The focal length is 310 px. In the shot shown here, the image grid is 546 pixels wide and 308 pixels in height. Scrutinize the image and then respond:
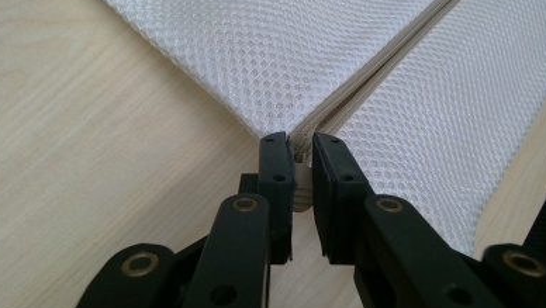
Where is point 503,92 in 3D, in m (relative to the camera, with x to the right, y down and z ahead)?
(0.139, -0.037, 0.181)

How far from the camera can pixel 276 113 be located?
132 millimetres

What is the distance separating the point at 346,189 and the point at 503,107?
160 millimetres

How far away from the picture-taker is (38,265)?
11.6cm

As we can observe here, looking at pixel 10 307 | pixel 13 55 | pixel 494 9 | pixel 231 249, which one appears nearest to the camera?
pixel 231 249

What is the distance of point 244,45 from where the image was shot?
0.463 ft

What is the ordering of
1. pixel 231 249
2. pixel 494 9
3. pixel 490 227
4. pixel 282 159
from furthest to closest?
1. pixel 494 9
2. pixel 490 227
3. pixel 282 159
4. pixel 231 249

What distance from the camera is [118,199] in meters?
0.128

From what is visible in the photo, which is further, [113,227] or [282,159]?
[113,227]

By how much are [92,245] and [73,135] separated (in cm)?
4.7

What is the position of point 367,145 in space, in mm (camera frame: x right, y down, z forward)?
(44, -4, 140)

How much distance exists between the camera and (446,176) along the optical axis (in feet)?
0.502

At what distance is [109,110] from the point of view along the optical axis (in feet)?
0.445

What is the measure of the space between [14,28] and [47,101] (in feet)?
0.120

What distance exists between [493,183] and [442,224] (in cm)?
5.3

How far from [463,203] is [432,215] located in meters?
0.028

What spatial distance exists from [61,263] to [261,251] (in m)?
0.101

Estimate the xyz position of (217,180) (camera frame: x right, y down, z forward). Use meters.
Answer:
(-0.025, 0.012, 0.138)

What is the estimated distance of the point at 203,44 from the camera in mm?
136

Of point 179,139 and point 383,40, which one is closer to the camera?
point 179,139

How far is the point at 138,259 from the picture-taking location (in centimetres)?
6.2

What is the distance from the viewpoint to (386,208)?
0.232 ft
